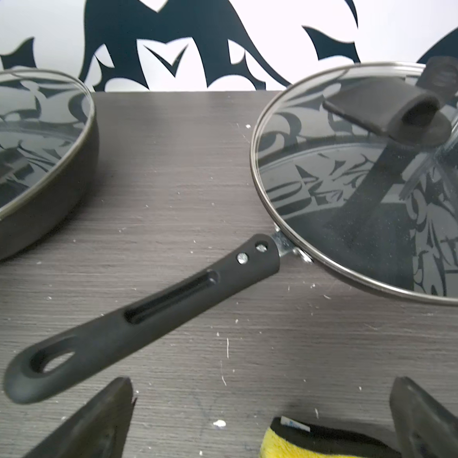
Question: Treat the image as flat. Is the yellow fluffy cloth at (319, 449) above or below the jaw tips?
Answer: Below.

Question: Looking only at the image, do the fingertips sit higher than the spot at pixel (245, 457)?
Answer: Yes.

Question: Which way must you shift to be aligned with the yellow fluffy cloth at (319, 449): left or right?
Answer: Right.

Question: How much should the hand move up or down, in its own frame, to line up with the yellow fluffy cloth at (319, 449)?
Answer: Down: 11.6 centimeters.

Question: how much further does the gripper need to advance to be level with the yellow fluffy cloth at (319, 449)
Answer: 4.1 centimeters.

